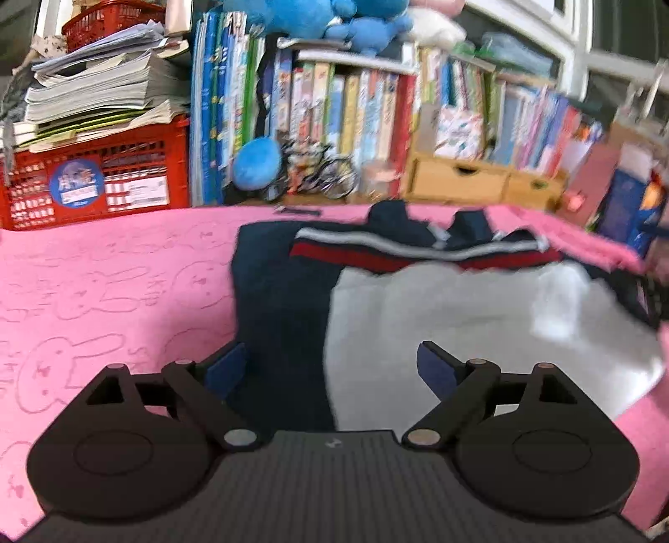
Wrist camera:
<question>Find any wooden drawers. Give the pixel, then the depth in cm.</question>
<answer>(460, 180), 53.0cm</answer>
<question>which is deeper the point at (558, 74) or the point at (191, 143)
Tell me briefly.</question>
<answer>The point at (558, 74) is more distant.</answer>
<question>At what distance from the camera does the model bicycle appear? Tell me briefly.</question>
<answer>Its depth is about 47.0cm.</answer>
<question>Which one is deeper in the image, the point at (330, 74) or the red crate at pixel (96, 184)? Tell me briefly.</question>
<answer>My answer is the point at (330, 74).</answer>
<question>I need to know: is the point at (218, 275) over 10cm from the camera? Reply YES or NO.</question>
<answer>YES.</answer>
